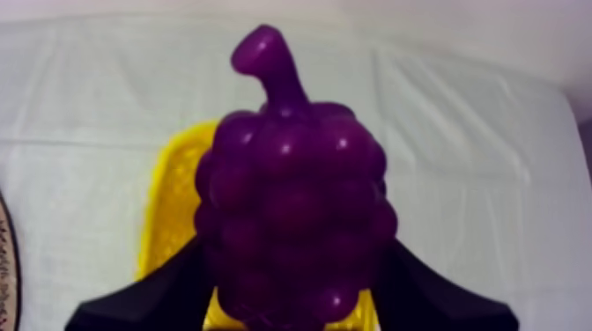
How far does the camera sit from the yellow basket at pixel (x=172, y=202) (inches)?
9.4 inches
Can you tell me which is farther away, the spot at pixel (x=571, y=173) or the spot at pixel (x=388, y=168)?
The spot at pixel (x=571, y=173)
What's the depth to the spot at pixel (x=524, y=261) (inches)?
15.6 inches
